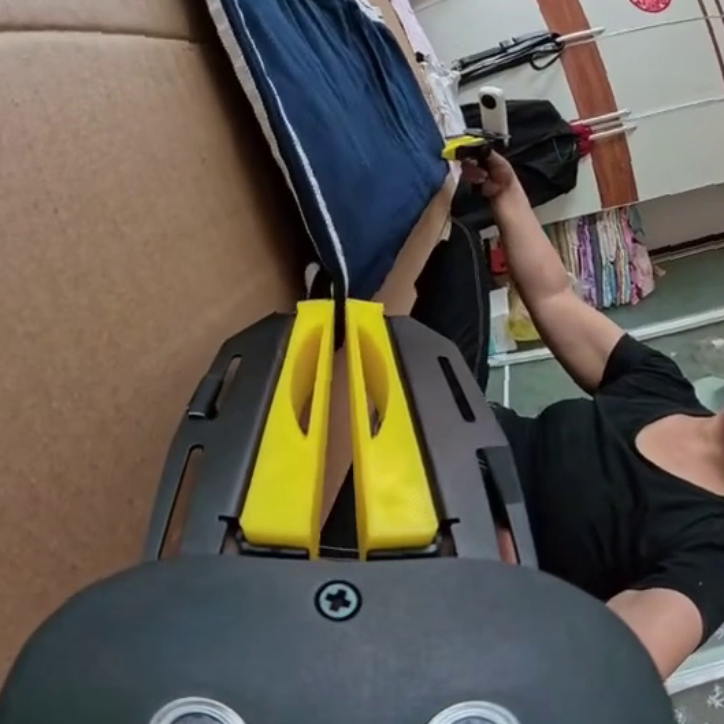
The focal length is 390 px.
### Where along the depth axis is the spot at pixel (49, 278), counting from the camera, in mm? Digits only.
94

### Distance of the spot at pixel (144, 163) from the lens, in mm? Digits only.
129

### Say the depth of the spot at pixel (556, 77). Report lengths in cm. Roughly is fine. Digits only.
169

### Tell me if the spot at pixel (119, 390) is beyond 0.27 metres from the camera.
no

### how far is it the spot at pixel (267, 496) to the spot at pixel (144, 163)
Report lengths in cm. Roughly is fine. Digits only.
14

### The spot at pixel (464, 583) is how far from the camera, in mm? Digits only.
55

